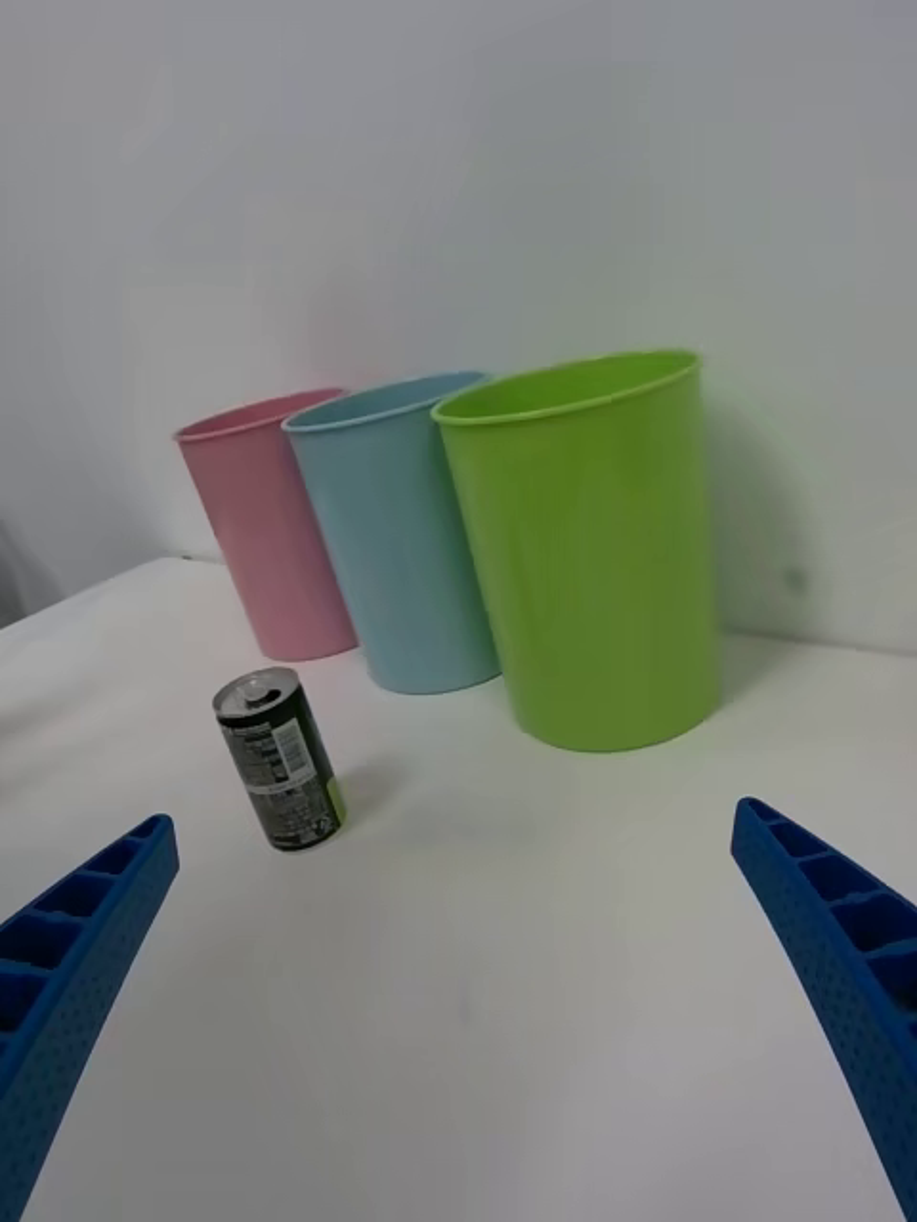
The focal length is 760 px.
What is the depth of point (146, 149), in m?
0.75
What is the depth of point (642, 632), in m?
0.44
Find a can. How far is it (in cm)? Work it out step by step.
Position in the image: (281, 758)
Edges: (248, 675), (316, 845)
Apparent size = √((316 - 248)² + (845 - 675)²) = 183 px
Actual size ≈ 11.2 cm
Depth = focal length × actual size / apparent size = 760 × 11.2 / 183 = 46.5 cm
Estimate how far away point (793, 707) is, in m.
0.48
